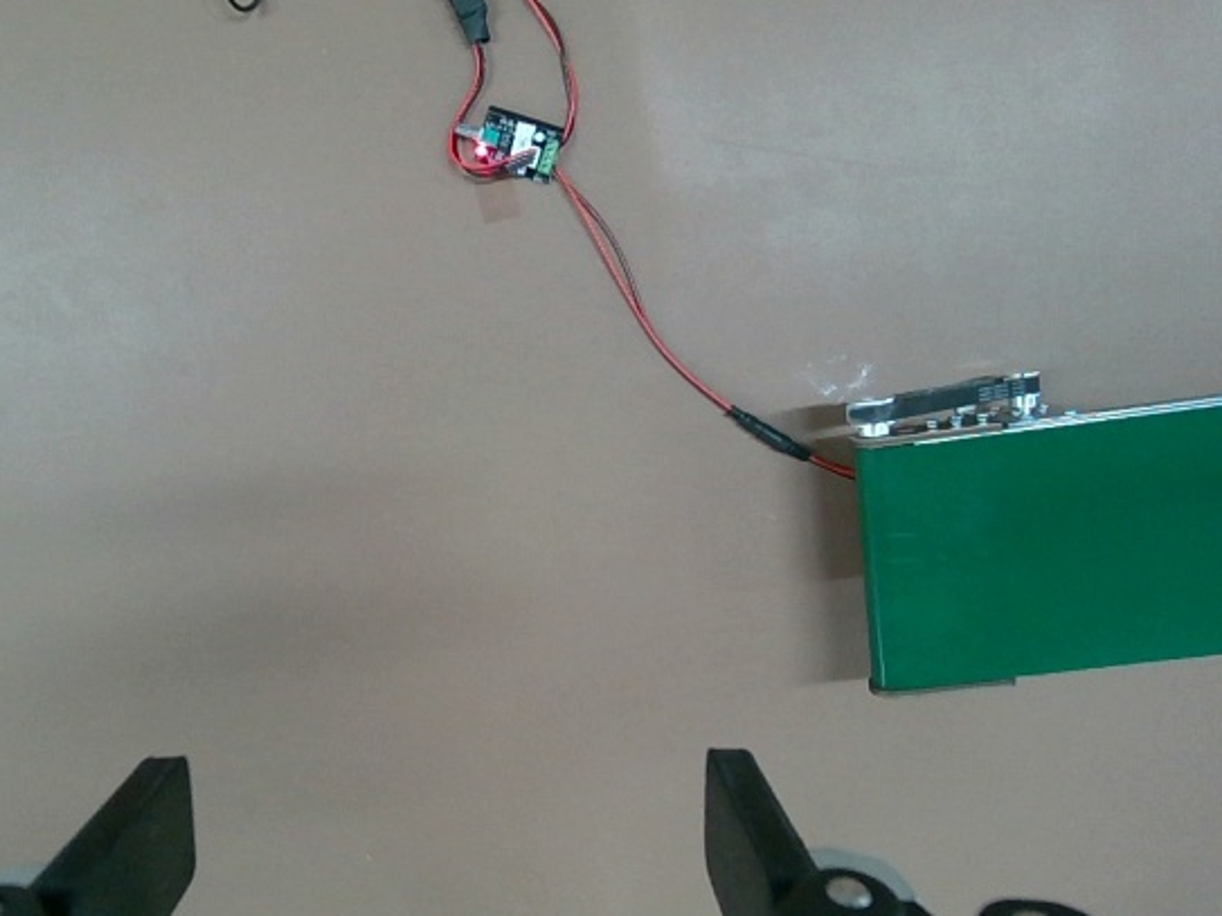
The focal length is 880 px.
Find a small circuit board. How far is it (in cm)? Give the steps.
Location: (509, 131)
Edge pixels: (483, 132), (557, 157)
Apparent size = sqrt((557 - 483)**2 + (157 - 132)**2) = 78 px
True size ~ 4.9 cm
Depth = focal length * true size / apparent size = 880 * 4.9 / 78 = 55.3 cm
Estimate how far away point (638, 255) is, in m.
0.552
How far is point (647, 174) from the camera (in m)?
0.544
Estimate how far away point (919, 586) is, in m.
0.508
